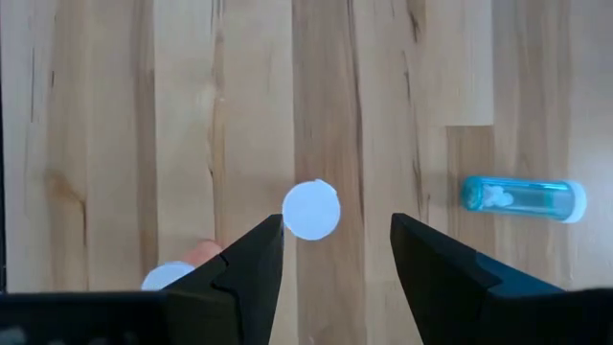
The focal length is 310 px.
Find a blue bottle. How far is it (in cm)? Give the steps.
Position in the image: (522, 197)
Edge pixels: (460, 195), (586, 202)
Size in the image = √((586 − 460)² + (202 − 195)²) = 126 px
True size ≈ 8.2 cm
Depth = focal length × true size / size in the image = 310 × 8.2 / 126 = 20.2 cm
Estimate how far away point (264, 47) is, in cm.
20.0
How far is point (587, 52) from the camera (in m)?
0.206
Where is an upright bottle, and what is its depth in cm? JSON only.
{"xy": [311, 210], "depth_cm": 13.5}
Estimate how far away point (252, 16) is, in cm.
20.0
